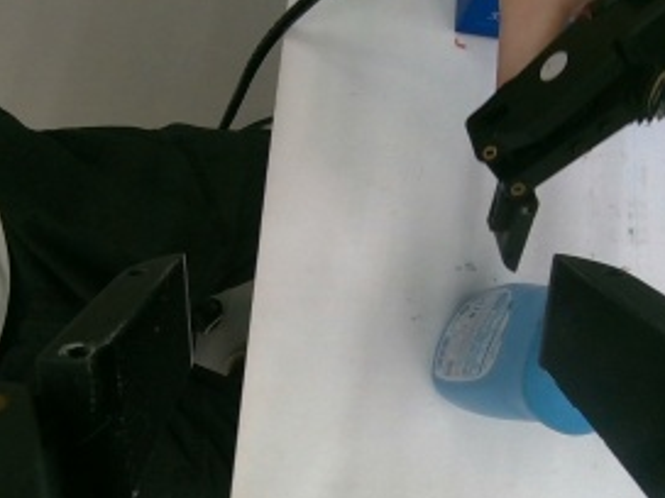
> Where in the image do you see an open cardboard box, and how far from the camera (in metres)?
not visible
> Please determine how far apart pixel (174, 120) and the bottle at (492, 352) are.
0.976 m
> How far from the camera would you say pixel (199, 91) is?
1.130 m
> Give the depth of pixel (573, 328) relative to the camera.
0.095 m
